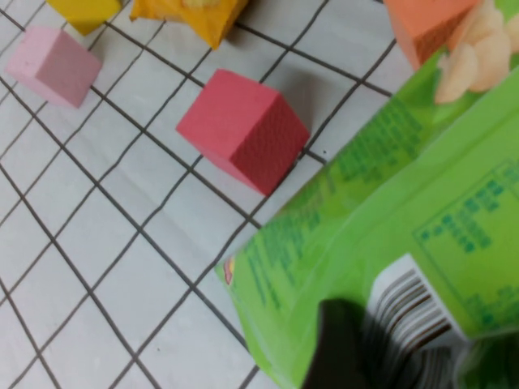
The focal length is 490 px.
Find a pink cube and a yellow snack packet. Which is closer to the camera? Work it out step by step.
Pink cube: pixel (240, 121), depth ≈ 19.7 cm
Yellow snack packet: pixel (212, 18), depth ≈ 25.3 cm
Depths: 19.7 < 25.3
Answer: pink cube
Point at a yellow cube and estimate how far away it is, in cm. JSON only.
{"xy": [85, 15], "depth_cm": 32.4}
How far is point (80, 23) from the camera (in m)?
0.327
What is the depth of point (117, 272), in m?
0.243
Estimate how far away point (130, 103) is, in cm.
28.8
